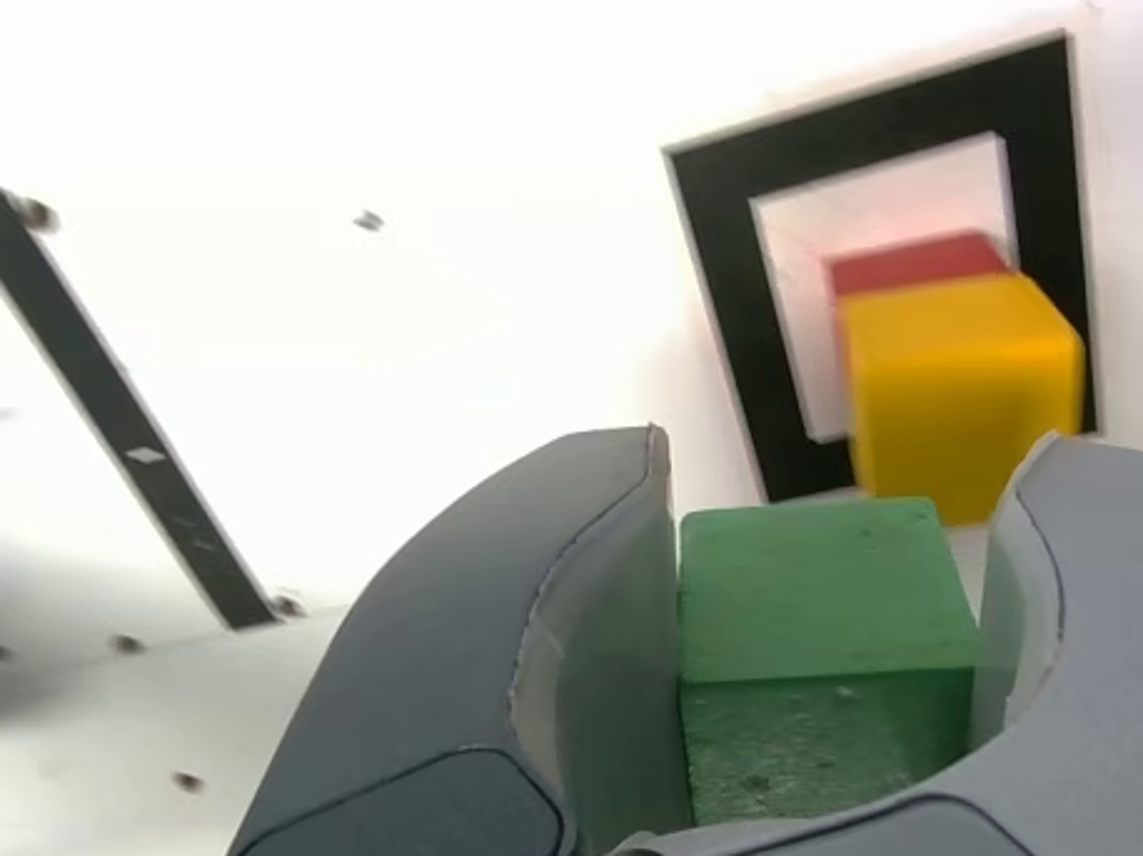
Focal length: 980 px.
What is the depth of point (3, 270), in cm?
26.9
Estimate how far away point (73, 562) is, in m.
0.32
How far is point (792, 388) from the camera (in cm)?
27.2
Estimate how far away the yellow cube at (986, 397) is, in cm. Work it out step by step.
Real span ~ 4.4 cm
Edges: (854, 411), (1082, 388)
Apparent span = sqrt((1082 - 854)**2 + (411 - 388)**2) = 229 px
Depth = focal length * real span / apparent span = 980 * 4.4 / 229 = 18.8 cm
